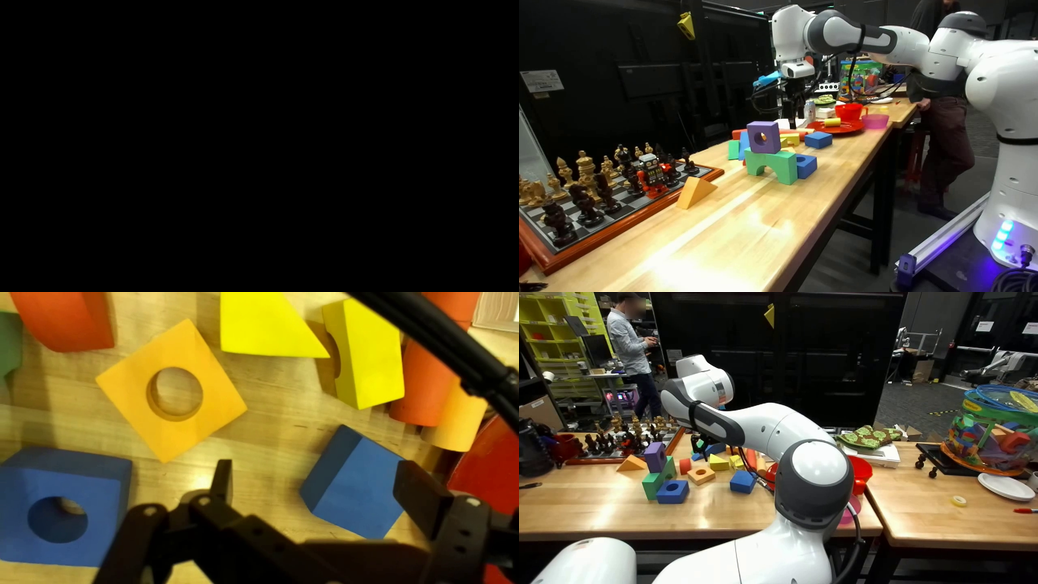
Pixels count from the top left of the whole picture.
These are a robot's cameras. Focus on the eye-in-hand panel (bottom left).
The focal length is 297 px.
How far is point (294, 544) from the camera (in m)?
0.085
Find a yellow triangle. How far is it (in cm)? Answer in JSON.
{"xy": [264, 328], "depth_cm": 19.2}
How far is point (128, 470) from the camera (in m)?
0.230
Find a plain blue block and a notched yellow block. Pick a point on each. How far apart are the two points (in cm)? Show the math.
Plain blue block: at (360, 490), depth ≈ 24.4 cm
Notched yellow block: at (375, 356), depth ≈ 20.8 cm
Offset across the image ≈ 10.0 cm
Depth offset = 24.4 - 20.8 = 3.6 cm
Distance = √(offset across the image² + depth offset²) = √(10.0² + 3.6²) = 10.6 cm
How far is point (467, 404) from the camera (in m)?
0.236
